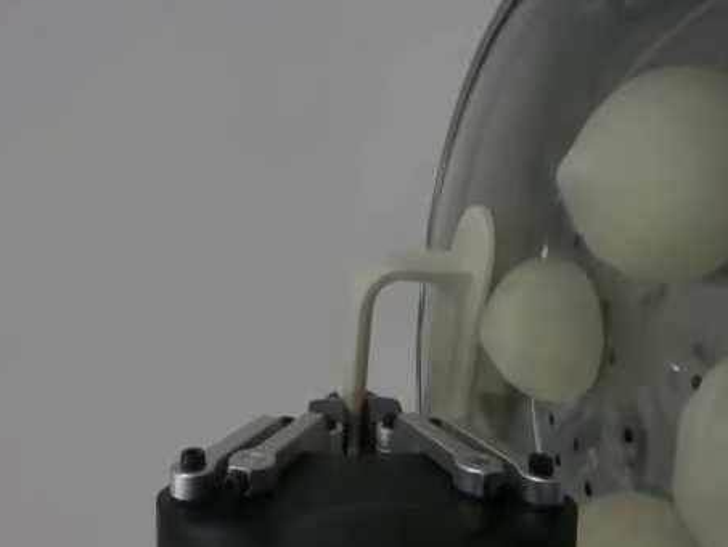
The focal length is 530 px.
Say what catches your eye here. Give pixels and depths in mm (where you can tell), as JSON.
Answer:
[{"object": "lid", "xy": [490, 168]}, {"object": "cream-white buns", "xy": [667, 168], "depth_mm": 189}]

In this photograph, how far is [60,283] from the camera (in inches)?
17.29

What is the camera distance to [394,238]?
1.593 ft

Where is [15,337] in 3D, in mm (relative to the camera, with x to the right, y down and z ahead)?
(-308, 56, 446)

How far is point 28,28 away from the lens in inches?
15.64

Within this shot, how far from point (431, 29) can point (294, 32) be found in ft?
0.385

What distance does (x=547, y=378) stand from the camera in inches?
10.16

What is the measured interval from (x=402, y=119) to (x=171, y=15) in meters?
0.209

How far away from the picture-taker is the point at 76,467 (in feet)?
1.577

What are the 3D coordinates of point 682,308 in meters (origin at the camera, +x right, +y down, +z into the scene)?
(0.126, 0.014, 0.217)

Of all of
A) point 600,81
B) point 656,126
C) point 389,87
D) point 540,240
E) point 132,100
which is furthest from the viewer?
point 389,87

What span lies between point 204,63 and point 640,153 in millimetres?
349

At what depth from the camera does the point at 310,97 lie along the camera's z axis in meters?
0.446

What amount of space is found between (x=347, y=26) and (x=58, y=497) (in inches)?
19.86

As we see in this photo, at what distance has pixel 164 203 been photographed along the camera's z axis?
43.9 cm

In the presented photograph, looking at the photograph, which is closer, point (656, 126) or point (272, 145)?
point (656, 126)

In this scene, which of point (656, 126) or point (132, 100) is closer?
point (656, 126)

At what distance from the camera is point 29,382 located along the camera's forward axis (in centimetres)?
46.0
